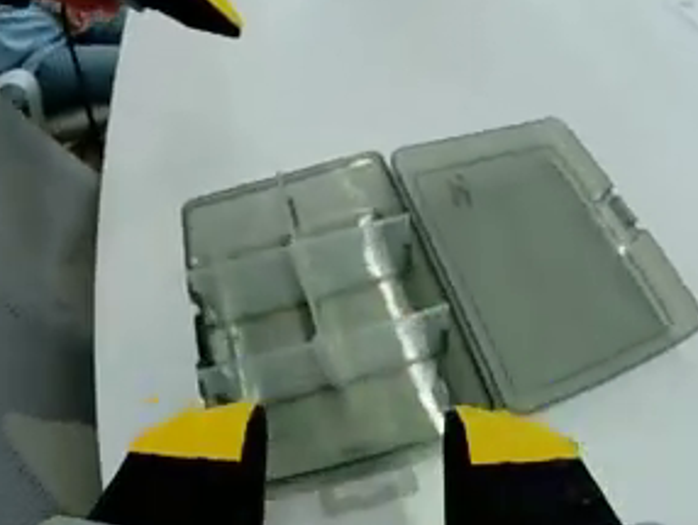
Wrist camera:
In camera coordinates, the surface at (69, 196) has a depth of 34 centimeters.
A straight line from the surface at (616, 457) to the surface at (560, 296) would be 9 centimeters long.
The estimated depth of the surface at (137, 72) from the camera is 45 centimeters.
